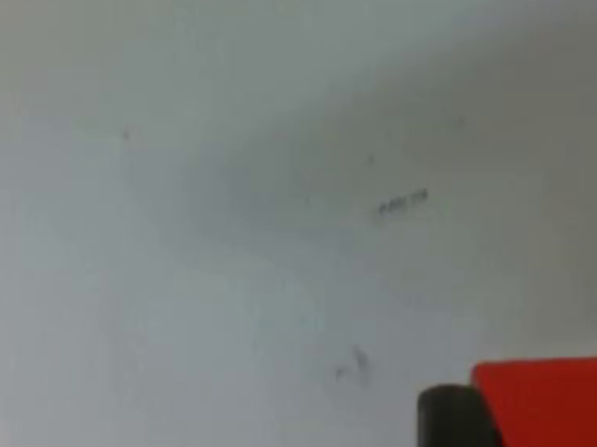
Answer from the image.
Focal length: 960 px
Question: How far into the scene is the point at [253, 253], counting from the camera (cm)?
Answer: About 18.9 cm.

Question: Estimate the distance between the camera and the point at [7, 84]. (Unit: cm)
Answer: About 17.7 cm.

Question: What's the distance from my viewpoint to the point at [13, 368] (cm)?
Answer: About 19.1 cm.

Question: Quick check: how far is the point at [253, 253] from the point at [256, 335] (cm)?
Answer: About 1.7 cm.

Question: What's the distance from my viewpoint to the point at [70, 182] (cm)?
Answer: About 18.2 cm.

Question: Would you say the point at [256, 335] sits under 9 cm away from the camera?
Answer: No.

Question: What is the distance between the camera and the point at [431, 41] (cm)?
Answer: About 18.2 cm.

Question: Range to the point at [51, 343] (cm)?
Answer: About 19.0 cm.

